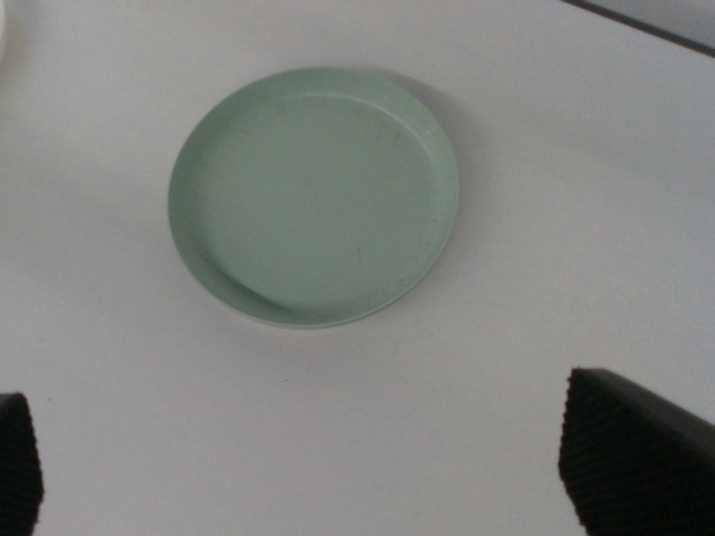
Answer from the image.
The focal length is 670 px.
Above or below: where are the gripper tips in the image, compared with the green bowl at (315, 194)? Below
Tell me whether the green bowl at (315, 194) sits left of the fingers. No
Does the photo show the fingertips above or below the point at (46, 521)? Above
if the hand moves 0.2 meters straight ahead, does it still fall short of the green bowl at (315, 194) Yes
